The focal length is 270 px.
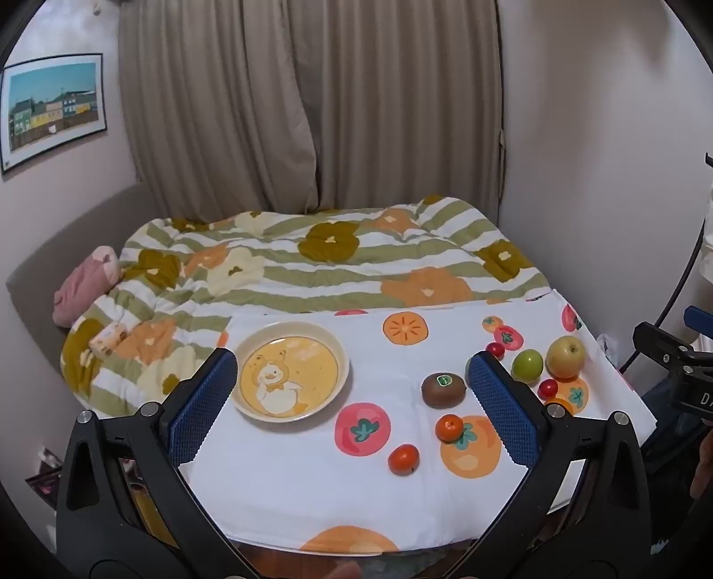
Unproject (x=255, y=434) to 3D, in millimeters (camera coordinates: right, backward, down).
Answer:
(-139, -320, 226)

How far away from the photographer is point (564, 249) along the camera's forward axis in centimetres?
89.7

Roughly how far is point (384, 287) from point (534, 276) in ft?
1.676

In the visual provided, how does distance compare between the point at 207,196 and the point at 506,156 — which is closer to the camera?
the point at 506,156

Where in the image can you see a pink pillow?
(84, 285)

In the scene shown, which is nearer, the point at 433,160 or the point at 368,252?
the point at 368,252

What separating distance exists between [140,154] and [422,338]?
1759 millimetres

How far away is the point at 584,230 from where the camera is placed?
2.470 feet

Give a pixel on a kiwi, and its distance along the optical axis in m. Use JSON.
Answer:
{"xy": [443, 390], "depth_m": 0.332}

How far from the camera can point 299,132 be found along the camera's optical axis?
109.5 centimetres

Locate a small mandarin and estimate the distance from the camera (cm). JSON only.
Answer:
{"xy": [449, 426], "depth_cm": 29.0}

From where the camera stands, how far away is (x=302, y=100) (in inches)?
44.96

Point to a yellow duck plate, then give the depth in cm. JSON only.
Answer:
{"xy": [292, 372], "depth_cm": 40.8}

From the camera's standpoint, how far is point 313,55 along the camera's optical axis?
1.016 metres

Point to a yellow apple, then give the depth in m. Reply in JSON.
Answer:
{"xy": [565, 356], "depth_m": 0.321}

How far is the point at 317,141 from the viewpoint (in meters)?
1.231

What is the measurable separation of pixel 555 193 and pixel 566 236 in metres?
0.195

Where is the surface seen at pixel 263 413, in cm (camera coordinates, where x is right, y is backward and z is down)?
(-12.9, -33.7, 20.0)

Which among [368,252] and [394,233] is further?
[394,233]

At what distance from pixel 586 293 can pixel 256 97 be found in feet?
5.439

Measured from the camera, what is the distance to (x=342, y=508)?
231mm

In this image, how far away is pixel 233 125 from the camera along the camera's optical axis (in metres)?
1.152
